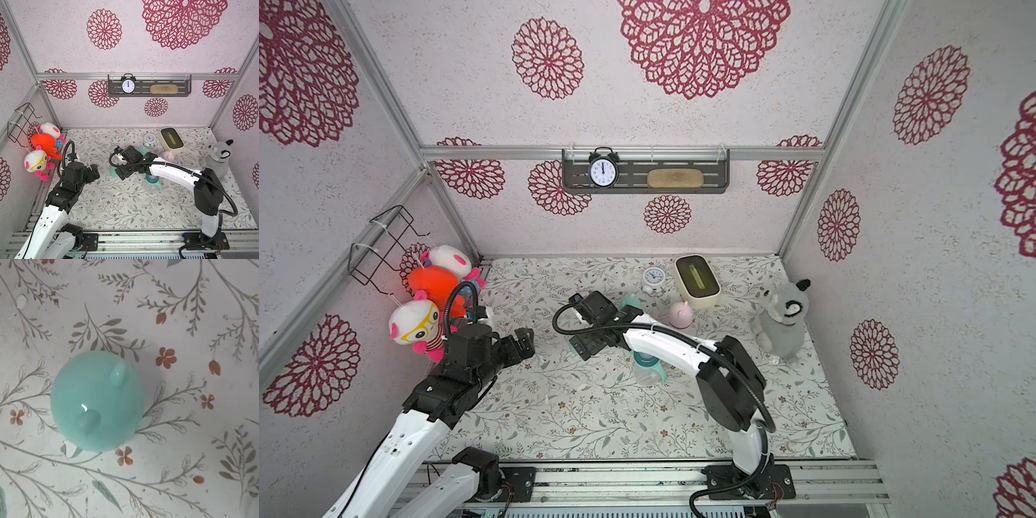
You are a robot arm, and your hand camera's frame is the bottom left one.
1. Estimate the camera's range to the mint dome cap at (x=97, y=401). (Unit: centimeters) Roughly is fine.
17 cm
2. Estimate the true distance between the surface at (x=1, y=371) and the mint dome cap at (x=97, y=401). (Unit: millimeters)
98 mm
